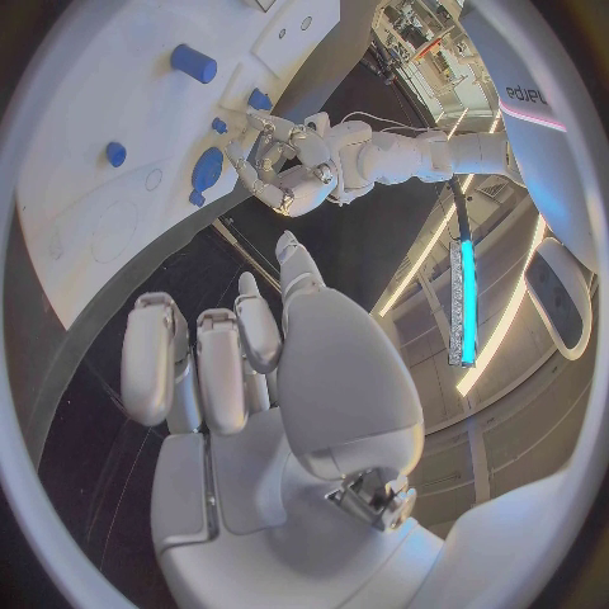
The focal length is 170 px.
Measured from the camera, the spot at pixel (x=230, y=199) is 43 cm away.
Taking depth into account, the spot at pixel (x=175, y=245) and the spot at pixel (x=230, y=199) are 21 cm apart.
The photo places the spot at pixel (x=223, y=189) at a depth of 34 cm.
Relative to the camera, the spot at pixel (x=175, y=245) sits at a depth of 29 cm.
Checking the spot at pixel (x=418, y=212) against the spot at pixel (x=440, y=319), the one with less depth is the spot at pixel (x=418, y=212).
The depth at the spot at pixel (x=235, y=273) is 91 cm.
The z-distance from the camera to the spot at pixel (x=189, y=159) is 17 cm.
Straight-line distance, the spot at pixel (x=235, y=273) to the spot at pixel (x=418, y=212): 145 cm.
